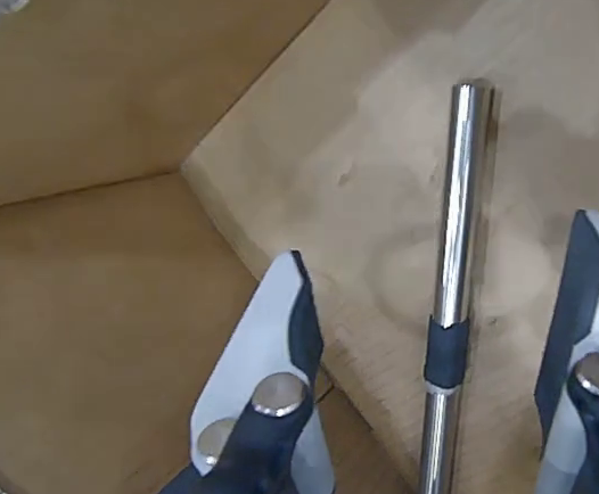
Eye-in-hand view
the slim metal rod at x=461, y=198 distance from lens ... 221 mm
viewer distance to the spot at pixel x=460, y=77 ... 219 mm
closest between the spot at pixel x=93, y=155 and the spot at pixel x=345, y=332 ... the spot at pixel x=93, y=155
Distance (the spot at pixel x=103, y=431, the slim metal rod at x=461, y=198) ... 160 mm
